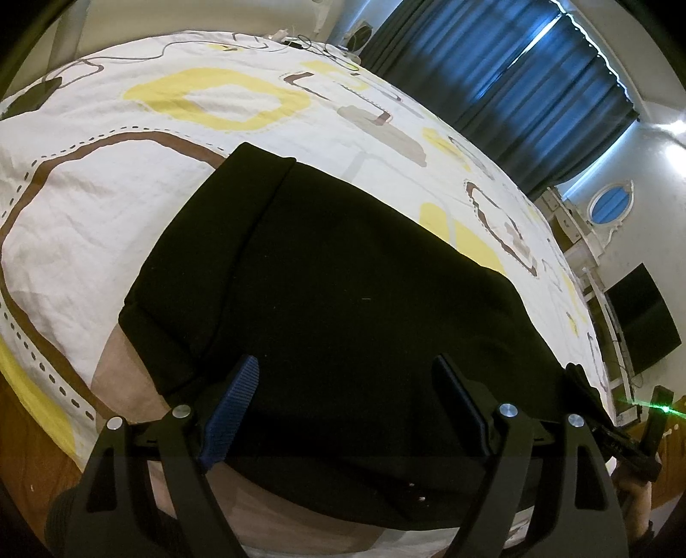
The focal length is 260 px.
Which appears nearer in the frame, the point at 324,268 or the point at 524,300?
the point at 324,268

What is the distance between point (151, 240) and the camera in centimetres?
12.3

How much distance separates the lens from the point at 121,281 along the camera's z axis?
0.335 feet

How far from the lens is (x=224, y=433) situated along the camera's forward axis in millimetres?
68

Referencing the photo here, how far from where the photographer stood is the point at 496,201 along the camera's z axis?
64.0 cm

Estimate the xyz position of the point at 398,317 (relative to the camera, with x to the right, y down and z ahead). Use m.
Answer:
(0.033, 0.019, 0.162)

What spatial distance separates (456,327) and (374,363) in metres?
0.083

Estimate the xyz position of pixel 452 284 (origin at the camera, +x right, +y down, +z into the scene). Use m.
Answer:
(0.085, -0.002, 0.196)

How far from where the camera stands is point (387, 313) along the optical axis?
15.9 cm

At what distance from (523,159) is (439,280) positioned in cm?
330.4

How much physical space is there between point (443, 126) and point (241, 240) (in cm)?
127.5

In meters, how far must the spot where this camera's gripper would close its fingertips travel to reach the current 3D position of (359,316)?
0.026

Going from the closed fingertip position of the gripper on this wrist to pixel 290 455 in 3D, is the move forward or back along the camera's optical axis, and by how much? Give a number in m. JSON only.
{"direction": "back", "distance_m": 0.029}

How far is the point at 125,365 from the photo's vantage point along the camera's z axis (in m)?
0.085

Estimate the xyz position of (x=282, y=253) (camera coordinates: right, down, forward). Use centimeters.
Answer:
(-3.4, -1.9, 14.3)

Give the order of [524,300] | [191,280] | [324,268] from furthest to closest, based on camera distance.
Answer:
[524,300]
[324,268]
[191,280]

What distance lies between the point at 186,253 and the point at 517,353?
10.89 inches

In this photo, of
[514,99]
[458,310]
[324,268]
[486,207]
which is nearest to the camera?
[324,268]

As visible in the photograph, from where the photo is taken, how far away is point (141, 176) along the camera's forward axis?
0.450ft

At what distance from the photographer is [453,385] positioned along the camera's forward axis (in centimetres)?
8.6

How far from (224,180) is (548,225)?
1.920 m

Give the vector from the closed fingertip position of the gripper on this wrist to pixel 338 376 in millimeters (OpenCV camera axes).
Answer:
(-3, 9, -4)

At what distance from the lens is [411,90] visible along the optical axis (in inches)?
85.51

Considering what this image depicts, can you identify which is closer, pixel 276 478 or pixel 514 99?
pixel 276 478

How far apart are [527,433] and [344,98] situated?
0.627m

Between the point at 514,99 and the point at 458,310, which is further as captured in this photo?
the point at 514,99

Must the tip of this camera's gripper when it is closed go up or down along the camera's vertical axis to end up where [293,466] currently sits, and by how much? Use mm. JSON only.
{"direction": "down", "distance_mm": 47}
